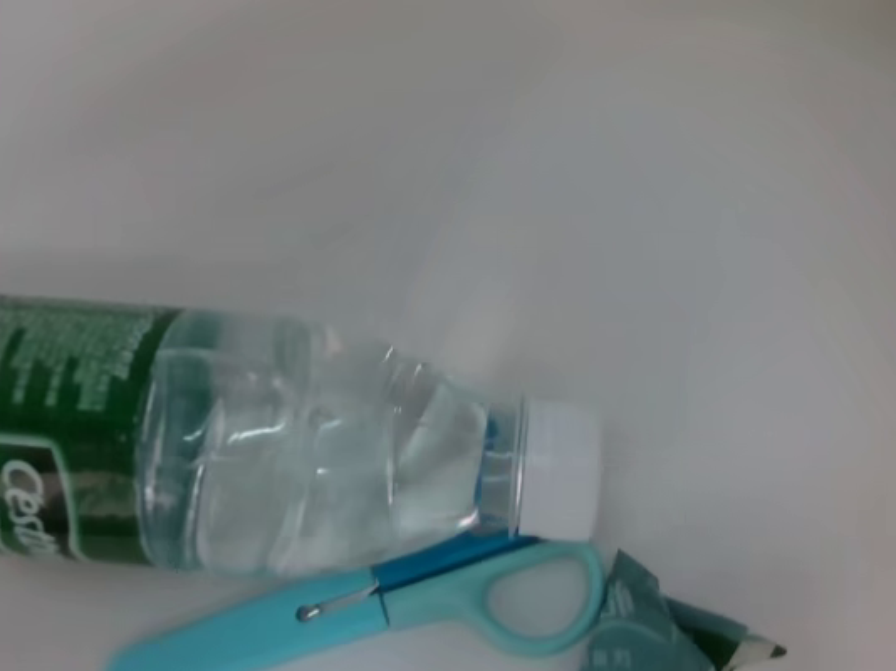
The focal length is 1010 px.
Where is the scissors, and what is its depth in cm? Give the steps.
Position in the image: (442, 582)
Edges: (134, 642), (603, 582)
Apparent size = √((603 − 134)² + (642 − 582)²) = 473 px
Actual size ≈ 11.5 cm
Distance from the camera = focal length × actual size ÷ apparent size = 1010 × 11.5 ÷ 473 = 24.6 cm
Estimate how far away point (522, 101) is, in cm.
29.7
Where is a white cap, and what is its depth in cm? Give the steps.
Position in the image: (561, 457)
Edges: (557, 538), (565, 404)
Apparent size = √((565 − 557)² + (538 − 404)²) = 134 px
Actual size ≈ 3.0 cm
Distance from the camera = focal length × actual size ÷ apparent size = 1010 × 3.0 ÷ 134 = 22.6 cm
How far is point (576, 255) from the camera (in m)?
0.281
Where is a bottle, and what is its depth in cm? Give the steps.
Position in the image: (185, 440)
Edges: (258, 574), (277, 318)
Apparent size = √((277 − 258)² + (574 − 318)²) = 257 px
Actual size ≈ 5.7 cm
Distance from the camera = focal length × actual size ÷ apparent size = 1010 × 5.7 ÷ 257 = 22.4 cm
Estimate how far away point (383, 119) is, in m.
0.295
